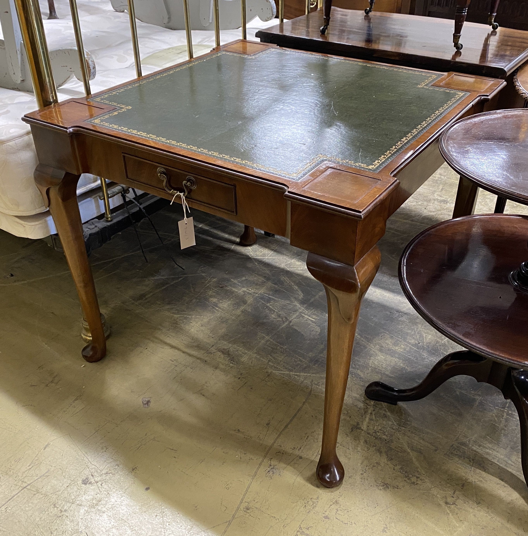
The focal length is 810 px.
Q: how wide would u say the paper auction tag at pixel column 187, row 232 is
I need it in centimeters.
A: 3.4 cm
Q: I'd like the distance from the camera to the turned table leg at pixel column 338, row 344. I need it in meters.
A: 1.826 m
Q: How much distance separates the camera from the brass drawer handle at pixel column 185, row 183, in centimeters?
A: 189.6 cm
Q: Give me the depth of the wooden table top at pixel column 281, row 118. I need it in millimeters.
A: 2005 mm
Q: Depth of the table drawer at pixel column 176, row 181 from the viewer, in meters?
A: 1.930 m
